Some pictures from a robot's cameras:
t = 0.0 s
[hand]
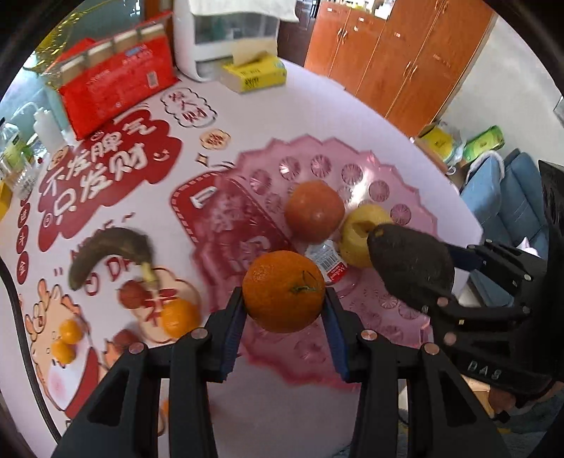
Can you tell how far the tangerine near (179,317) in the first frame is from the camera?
Looks like 17.1 centimetres.
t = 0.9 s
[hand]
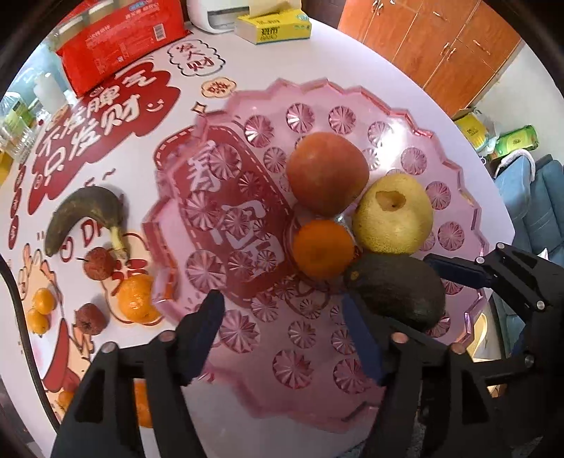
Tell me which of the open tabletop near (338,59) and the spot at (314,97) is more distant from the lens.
The open tabletop near (338,59), it's more distant.
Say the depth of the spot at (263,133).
Somewhere near 16.9 centimetres.
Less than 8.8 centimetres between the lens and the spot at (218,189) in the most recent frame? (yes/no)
No
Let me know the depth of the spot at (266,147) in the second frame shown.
Estimated at 17.5 centimetres.
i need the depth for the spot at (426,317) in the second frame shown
Maybe 10.8 centimetres.
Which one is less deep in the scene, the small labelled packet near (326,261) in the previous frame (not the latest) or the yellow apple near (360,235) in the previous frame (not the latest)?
I'd say the yellow apple.
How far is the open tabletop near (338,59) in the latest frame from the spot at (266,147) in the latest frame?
They're about 31.5 centimetres apart.
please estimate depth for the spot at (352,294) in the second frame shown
That's 10.7 centimetres.
